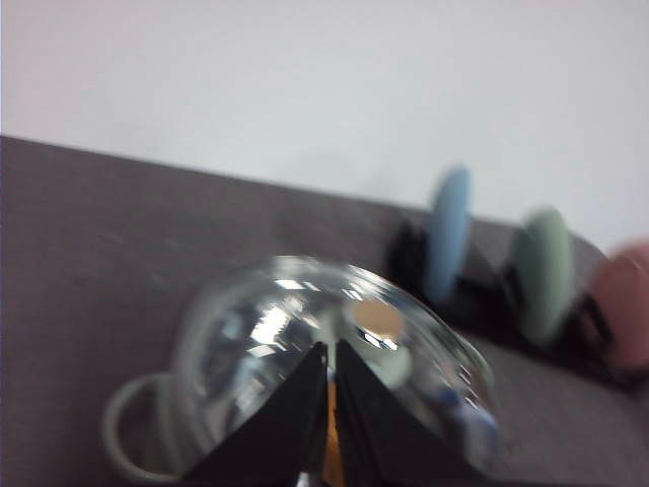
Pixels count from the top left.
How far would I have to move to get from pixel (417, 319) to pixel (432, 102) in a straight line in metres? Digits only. 0.501
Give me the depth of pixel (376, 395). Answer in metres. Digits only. 0.095
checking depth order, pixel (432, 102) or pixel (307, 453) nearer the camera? pixel (307, 453)
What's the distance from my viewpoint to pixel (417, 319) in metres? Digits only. 0.424
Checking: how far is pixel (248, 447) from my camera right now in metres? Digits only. 0.076
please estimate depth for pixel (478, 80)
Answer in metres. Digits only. 0.800
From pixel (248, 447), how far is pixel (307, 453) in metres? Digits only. 0.013
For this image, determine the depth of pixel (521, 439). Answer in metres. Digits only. 0.540
